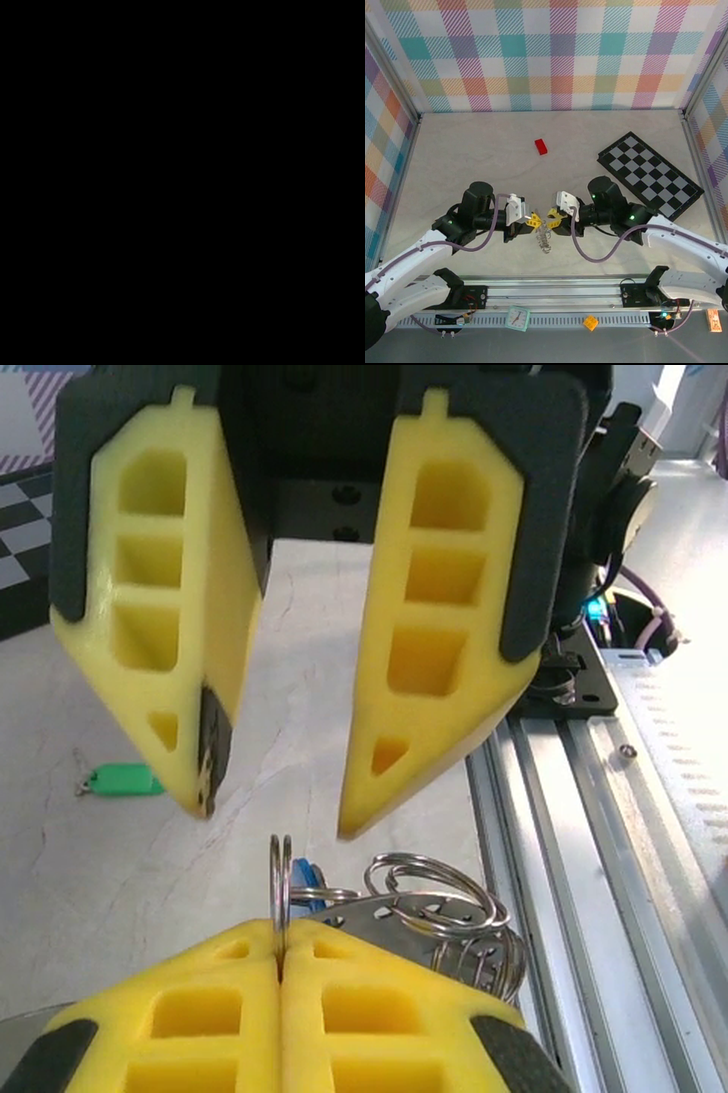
Given the gripper's current pointing direction, how far ahead of the fingertips is the green key @ (122, 779) in meters?

Approximately 0.228 metres.

Left or right of the gripper: the green key @ (122, 779)?

Should be left.

